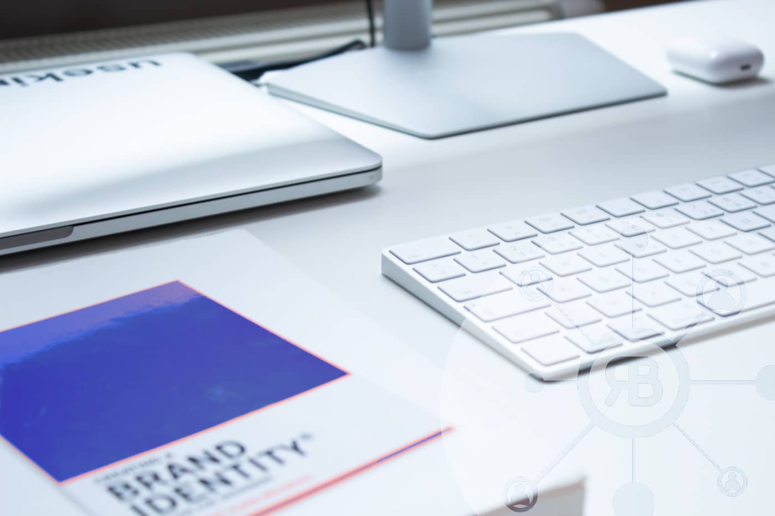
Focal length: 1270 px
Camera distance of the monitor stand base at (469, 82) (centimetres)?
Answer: 70.9 cm, roughly.
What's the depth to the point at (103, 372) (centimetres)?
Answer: I'd say 43.5 cm.
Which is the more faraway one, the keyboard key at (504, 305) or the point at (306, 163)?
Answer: That's the point at (306, 163).
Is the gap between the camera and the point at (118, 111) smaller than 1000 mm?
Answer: Yes.
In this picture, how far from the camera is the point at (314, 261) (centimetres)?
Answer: 52.5 cm.
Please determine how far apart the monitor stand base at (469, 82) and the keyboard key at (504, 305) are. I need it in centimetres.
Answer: Somewhere around 26.9 cm.
